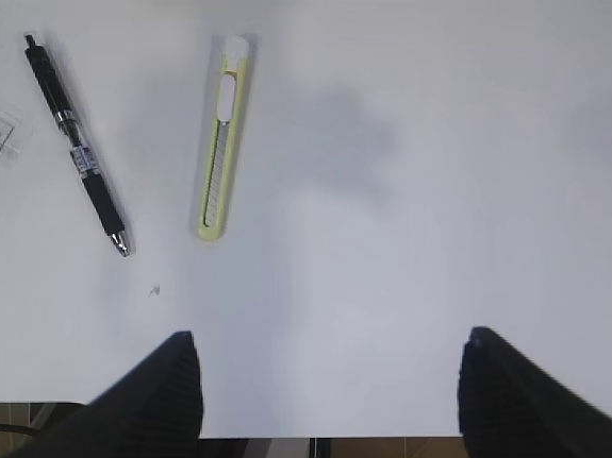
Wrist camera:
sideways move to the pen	left: 15 centimetres
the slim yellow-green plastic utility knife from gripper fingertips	23 centimetres
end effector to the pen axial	22 centimetres
